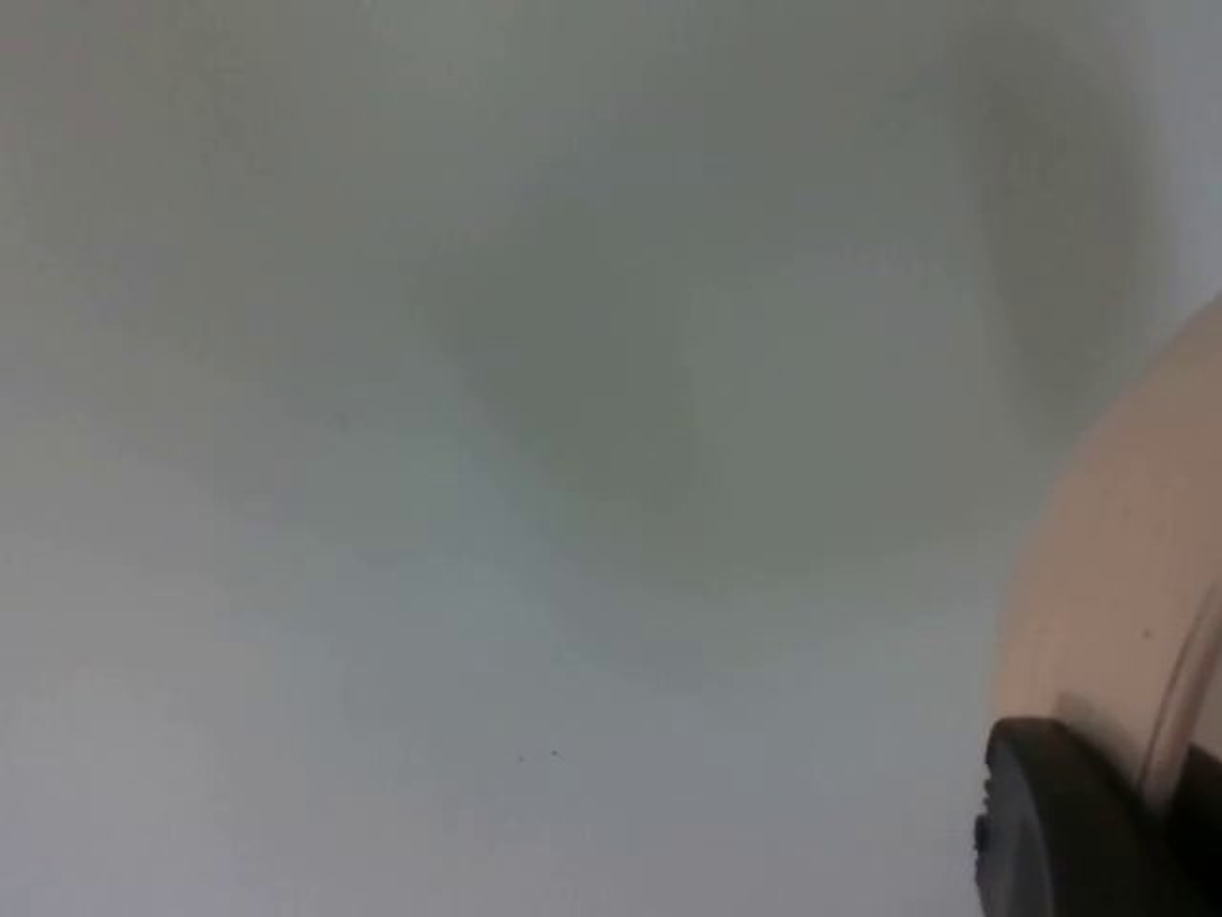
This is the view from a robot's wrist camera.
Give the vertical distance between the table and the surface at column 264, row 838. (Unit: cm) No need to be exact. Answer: 0 centimeters
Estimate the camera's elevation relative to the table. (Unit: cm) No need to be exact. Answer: 25 centimeters
